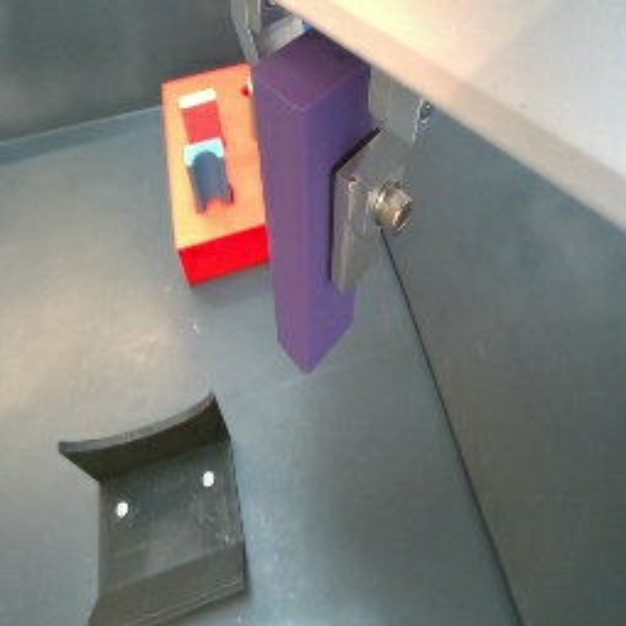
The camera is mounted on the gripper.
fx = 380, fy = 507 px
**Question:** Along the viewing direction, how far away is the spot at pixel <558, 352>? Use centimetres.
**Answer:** 30.7

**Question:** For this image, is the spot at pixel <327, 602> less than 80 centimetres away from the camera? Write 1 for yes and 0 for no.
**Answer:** 1

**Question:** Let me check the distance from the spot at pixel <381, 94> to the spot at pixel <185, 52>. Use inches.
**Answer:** 21.5

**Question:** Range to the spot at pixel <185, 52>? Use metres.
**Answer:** 0.548

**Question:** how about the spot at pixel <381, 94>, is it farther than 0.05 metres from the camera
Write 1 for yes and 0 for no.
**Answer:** 1

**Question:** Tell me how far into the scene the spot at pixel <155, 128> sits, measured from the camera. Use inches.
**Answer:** 21.7

